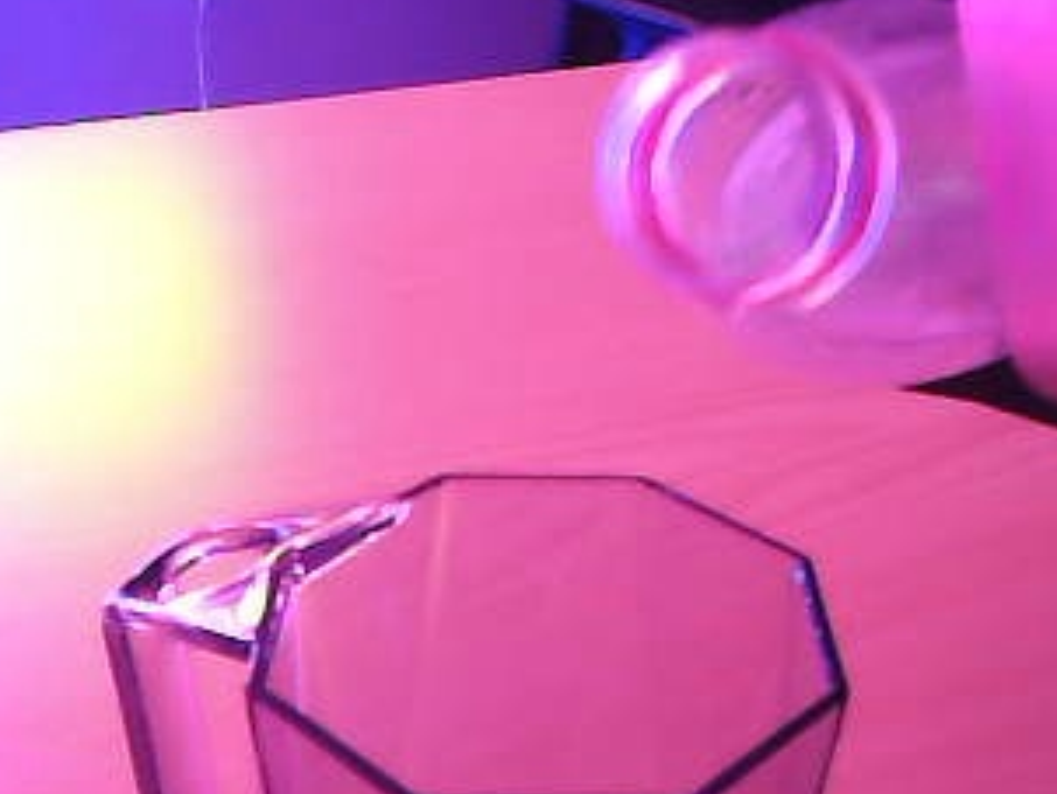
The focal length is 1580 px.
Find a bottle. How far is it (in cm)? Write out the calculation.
Position in the image: (785, 173)
Opposite edges: (611, 228), (975, 176)
Size in pixels = √((975 − 611)² + (228 − 176)²) = 368 px
True size ≈ 4.7 cm
Depth = focal length × true size ÷ size in pixels = 1580 × 4.7 ÷ 368 = 20.2 cm
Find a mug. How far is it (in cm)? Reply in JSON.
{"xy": [481, 736], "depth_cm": 26.4}
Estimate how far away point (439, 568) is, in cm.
24.9
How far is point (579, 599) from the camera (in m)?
0.25
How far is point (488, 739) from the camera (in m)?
0.26
